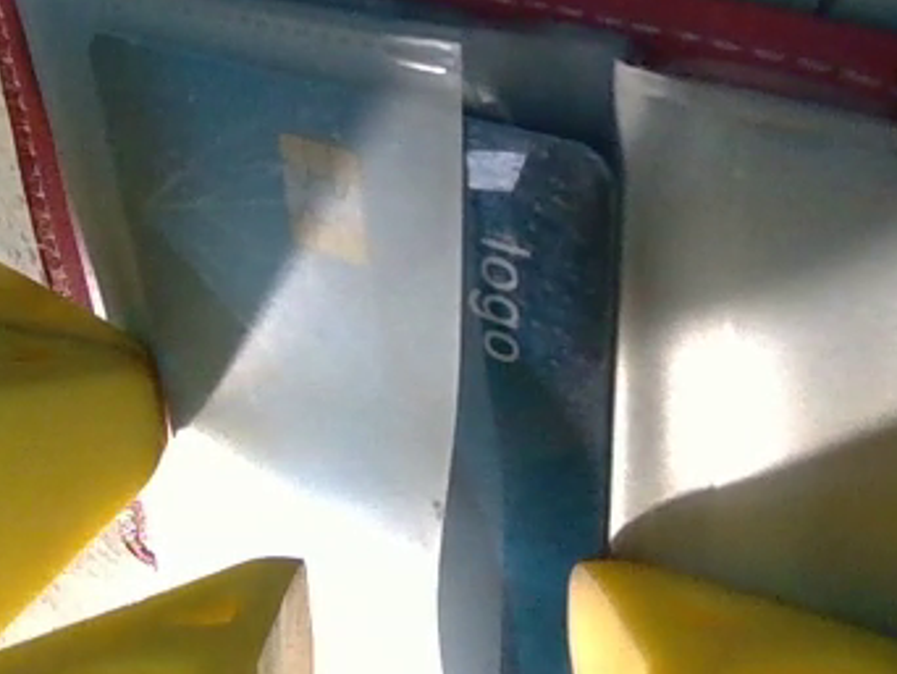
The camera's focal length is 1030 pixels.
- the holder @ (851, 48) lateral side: Right.
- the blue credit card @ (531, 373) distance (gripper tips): 1 in.
